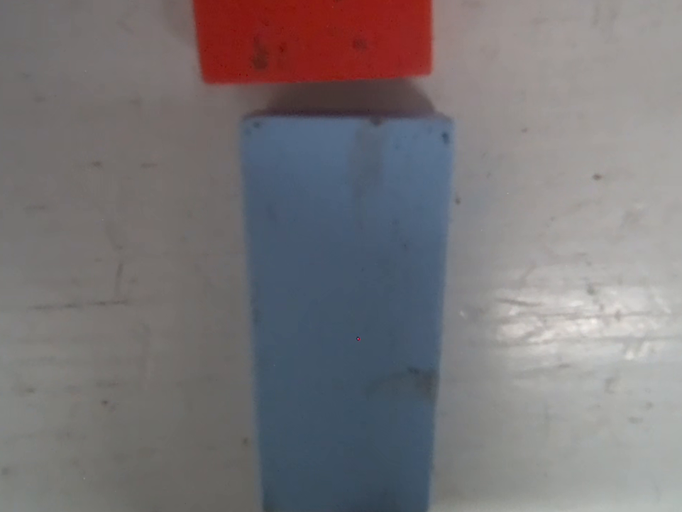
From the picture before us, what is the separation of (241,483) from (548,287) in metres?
0.07

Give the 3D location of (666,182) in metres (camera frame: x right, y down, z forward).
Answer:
(0.053, -0.011, 0.074)

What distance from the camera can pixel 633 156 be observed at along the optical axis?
73mm

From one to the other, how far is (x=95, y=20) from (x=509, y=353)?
3.35 inches

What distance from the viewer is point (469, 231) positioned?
79 mm

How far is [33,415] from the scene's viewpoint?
96 mm

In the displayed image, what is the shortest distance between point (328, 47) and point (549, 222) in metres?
0.04

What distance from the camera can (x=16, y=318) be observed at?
8.9 cm

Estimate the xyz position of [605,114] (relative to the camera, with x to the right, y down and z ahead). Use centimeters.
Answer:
(4.1, -2.1, 7.2)

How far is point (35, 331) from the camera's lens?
0.294 ft

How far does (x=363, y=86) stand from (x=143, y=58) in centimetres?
3.4

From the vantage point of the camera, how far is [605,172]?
0.07 m

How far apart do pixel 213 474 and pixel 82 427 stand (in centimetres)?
2.6

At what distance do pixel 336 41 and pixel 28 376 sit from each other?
8.1 centimetres

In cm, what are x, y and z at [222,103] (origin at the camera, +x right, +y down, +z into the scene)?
(-1.8, -2.3, 7.5)

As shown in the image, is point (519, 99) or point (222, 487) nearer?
point (519, 99)

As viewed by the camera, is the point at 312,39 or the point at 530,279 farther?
the point at 530,279

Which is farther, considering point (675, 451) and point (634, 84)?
point (675, 451)

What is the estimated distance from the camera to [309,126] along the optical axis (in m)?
0.06

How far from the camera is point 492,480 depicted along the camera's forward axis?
0.315 feet

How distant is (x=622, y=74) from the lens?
0.228 feet
